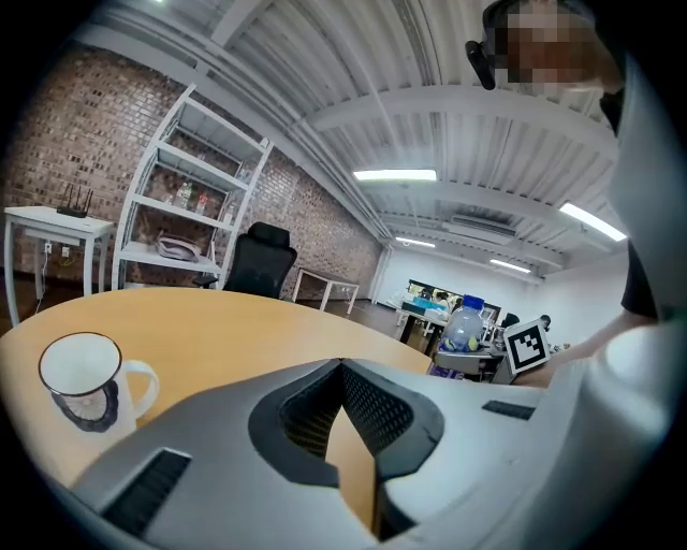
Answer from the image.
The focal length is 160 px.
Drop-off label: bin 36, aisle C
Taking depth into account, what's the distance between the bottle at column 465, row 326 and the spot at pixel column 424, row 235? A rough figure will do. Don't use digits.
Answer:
seventeen feet
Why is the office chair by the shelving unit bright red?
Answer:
The office chair by the shelving unit is black, not bright red.
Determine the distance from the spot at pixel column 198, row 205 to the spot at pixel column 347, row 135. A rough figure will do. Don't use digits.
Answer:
seven feet
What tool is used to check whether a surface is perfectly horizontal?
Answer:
A spirit level
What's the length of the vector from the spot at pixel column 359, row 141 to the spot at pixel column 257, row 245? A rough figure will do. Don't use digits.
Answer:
seven feet
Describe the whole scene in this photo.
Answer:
A gripper reaches over a rounded, light wood-coloured table with a white mug on it, in a large room with a brick wall and a white ribbed ceiling. Behind the table are a metal shelving unit, an office chair and a small white table holding a router-like device. On the right are a person, a large clear plastic container and a black-and-white square marker, with more tables further back.
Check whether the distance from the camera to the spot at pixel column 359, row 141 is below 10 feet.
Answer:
yes
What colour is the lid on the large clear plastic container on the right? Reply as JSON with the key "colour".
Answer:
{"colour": "blue"}
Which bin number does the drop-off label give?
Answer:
Bin 36
